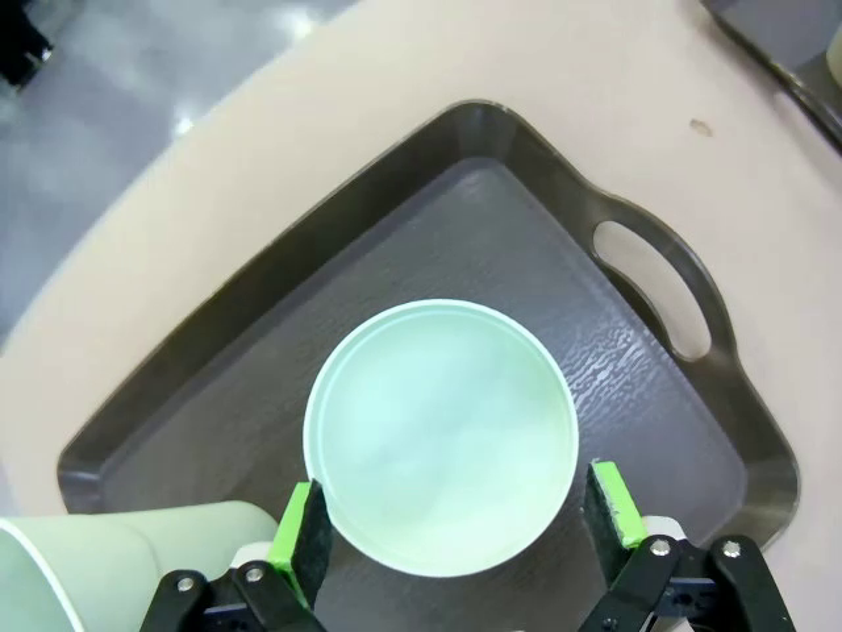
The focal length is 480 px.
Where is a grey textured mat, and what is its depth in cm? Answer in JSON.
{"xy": [526, 237], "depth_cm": 24.7}
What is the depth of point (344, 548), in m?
0.235
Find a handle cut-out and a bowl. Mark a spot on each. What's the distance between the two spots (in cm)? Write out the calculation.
Handle cut-out: at (665, 283), depth ≈ 23.2 cm
Bowl: at (441, 435), depth ≈ 22.4 cm
Offset across the image ≈ 14.1 cm
Depth offset = 23.2 − 22.4 = 0.8 cm
Distance = √(offset across the image² + depth offset²) = √(14.1² + 0.8²) = 14.1 cm
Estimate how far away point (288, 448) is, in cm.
25.0
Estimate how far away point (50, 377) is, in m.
0.306
